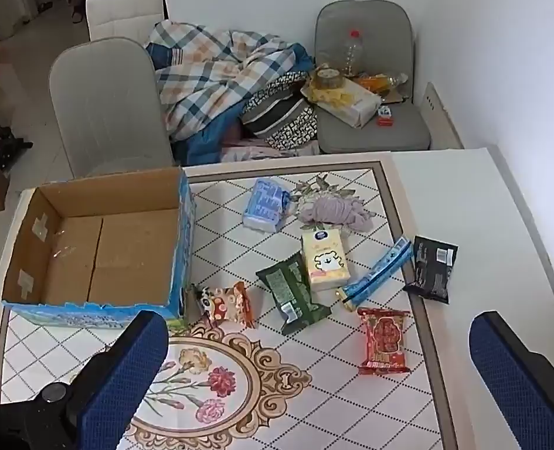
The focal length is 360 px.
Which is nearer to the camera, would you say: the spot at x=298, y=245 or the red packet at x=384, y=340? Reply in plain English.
The red packet at x=384, y=340 is nearer the lens.

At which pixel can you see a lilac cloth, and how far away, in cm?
x=336, y=212, 63.4 cm

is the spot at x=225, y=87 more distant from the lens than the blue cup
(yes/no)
I don't see the blue cup anywhere in the frame.

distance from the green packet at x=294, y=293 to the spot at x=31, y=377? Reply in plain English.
Around 50.3 cm, point to point.

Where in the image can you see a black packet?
x=433, y=268

